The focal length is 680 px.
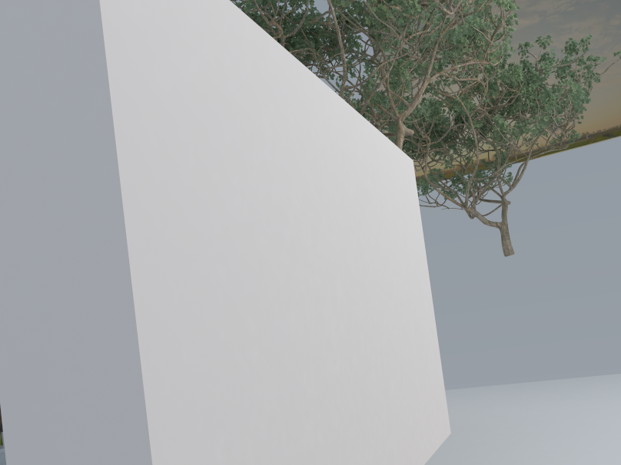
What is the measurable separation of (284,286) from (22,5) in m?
1.36

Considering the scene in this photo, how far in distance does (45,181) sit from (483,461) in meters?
6.33

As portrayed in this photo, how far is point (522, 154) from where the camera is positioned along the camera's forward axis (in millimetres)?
18724

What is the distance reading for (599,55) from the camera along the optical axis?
17.6 m

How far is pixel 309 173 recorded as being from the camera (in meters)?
3.32

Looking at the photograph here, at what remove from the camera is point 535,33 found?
1868 cm

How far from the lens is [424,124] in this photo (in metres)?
14.2

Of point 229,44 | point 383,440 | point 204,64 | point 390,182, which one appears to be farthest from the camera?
point 390,182

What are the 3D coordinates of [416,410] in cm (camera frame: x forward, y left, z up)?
(458, -73, -123)

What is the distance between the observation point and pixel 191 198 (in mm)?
2215

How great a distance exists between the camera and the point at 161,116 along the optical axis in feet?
7.00

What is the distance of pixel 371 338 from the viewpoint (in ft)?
12.6

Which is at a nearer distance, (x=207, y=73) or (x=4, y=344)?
(x=4, y=344)

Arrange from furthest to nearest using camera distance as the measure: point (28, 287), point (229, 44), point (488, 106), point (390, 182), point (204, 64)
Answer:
point (488, 106), point (390, 182), point (229, 44), point (204, 64), point (28, 287)

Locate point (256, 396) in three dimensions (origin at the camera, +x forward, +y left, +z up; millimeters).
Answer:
(2385, 193, -583)

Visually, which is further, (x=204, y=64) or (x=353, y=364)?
(x=353, y=364)

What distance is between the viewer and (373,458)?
3.51 m

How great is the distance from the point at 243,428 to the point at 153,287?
641 mm

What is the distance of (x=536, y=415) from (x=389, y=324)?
20.6 feet

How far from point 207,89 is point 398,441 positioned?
252cm

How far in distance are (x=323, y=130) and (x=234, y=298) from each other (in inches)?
60.0

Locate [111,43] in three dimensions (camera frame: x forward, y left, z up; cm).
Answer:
(196, 55, 52)

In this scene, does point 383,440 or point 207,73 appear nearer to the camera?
point 207,73
